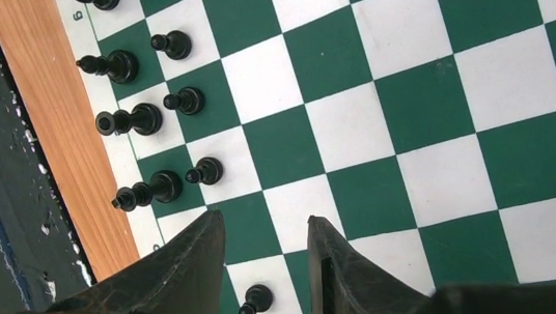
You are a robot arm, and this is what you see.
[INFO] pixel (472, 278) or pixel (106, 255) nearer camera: Pixel (472, 278).
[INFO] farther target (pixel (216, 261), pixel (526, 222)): Pixel (526, 222).
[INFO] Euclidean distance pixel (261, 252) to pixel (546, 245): 14 cm.
